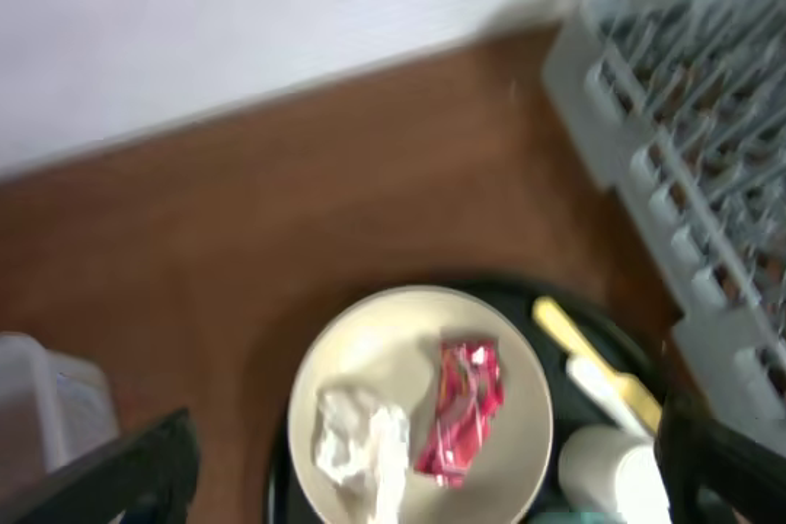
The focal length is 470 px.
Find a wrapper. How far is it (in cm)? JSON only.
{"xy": [469, 402], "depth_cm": 38.4}
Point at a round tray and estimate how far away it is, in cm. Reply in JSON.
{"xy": [508, 291], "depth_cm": 44.5}
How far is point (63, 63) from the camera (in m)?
0.370
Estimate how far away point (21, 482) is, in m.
0.368
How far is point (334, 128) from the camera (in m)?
0.496
